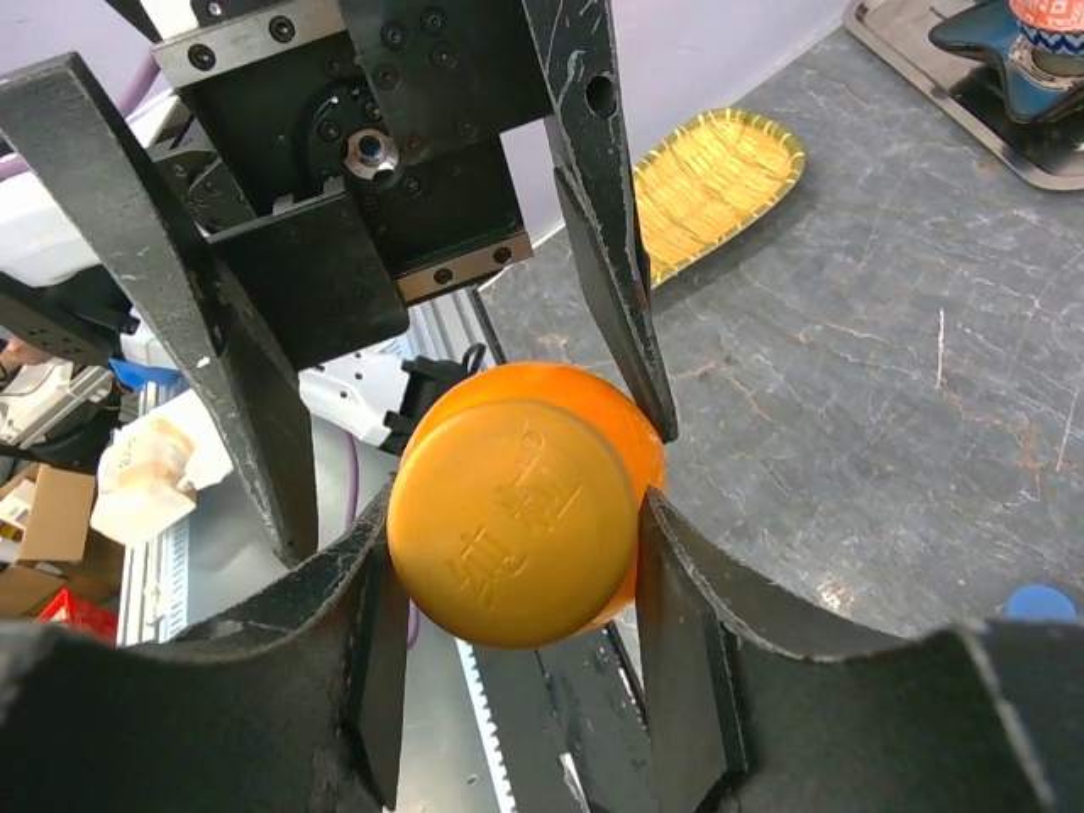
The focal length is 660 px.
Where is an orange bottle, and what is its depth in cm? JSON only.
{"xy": [529, 470], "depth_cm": 10.5}
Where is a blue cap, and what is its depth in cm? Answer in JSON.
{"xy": [1037, 602], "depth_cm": 37.7}
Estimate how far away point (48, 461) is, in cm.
149.9
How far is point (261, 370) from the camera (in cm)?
17.0
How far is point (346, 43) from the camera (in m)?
0.168
